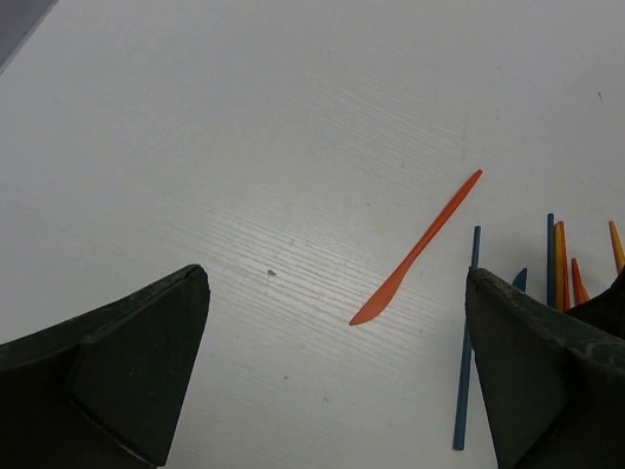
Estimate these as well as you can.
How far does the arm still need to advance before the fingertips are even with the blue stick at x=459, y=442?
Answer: 0.016m
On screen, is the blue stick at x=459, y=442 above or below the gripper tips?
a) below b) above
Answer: a)
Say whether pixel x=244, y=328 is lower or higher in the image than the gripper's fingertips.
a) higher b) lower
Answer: b)
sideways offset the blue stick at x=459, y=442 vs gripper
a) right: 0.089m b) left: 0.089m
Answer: a)
